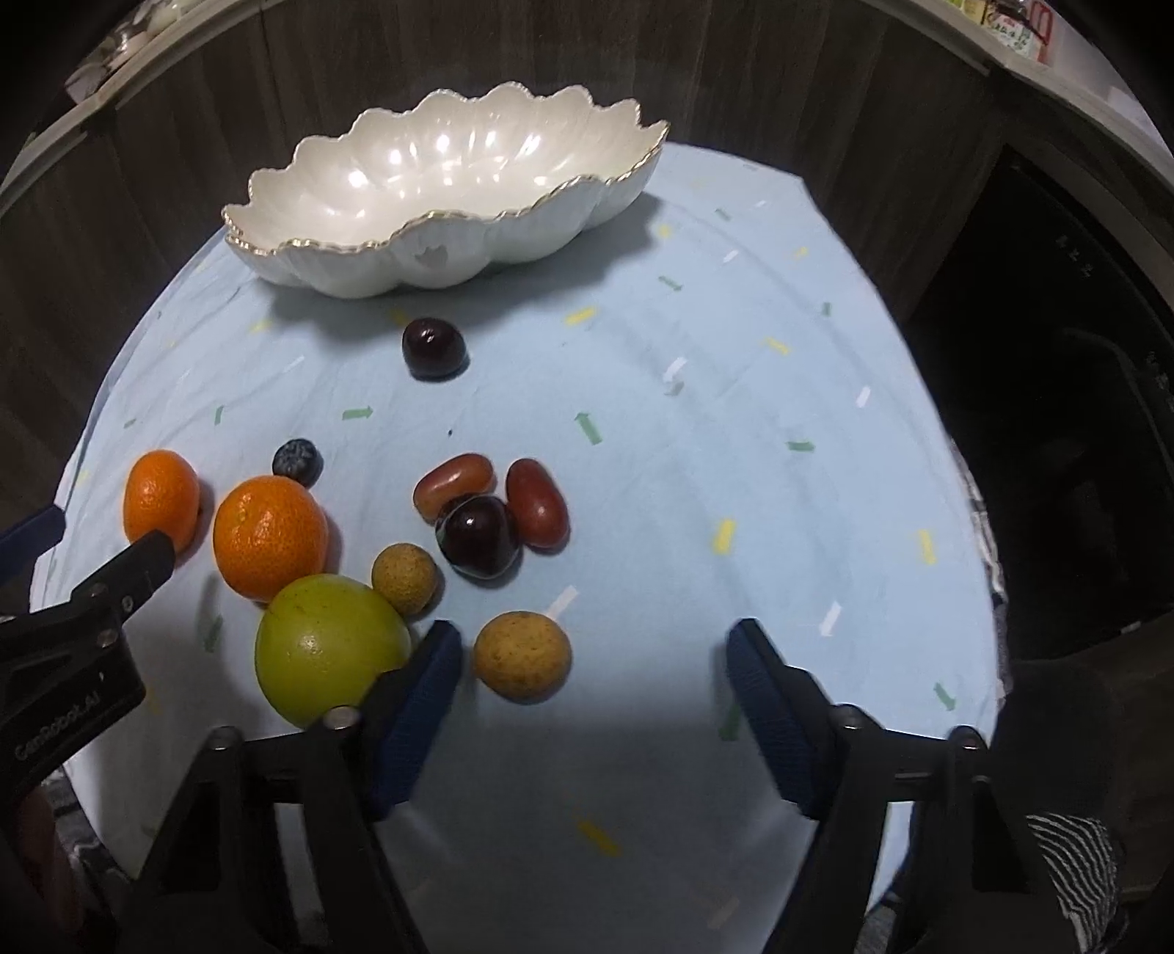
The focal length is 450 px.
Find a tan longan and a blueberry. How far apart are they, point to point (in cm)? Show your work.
Tan longan: at (521, 656), depth ≈ 11.6 cm
Blueberry: at (297, 461), depth ≈ 15.3 cm
Gap in the image plane ≈ 11.5 cm
Depth gap = 15.3 - 11.6 = 3.7 cm
Straight-line distance = sqrt(gap in the image plane^2 + depth gap^2) = sqrt(11.5^2 + 3.7^2) = 12.1 cm
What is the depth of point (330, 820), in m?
0.05
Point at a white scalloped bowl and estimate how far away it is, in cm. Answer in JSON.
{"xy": [440, 198], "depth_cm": 26.1}
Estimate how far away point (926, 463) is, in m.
0.17
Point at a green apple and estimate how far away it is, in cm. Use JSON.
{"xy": [330, 646], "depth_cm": 9.6}
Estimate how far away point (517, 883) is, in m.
0.10
